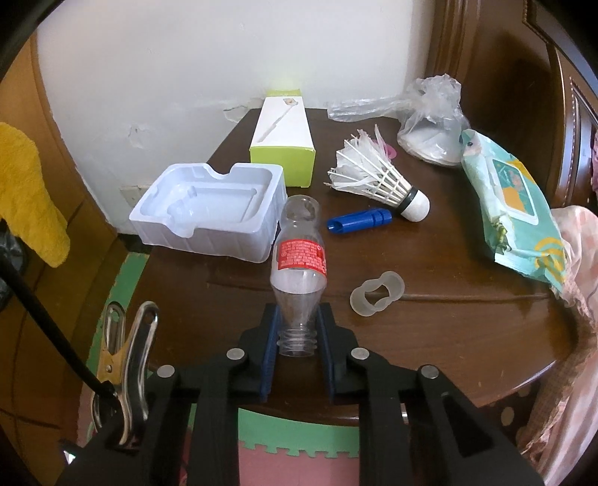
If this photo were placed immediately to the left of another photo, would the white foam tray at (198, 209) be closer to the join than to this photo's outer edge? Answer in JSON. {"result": "no"}
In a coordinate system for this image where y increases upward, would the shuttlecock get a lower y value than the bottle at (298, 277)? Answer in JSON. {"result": "no"}
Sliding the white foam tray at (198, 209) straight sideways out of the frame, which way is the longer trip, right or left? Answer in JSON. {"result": "right"}
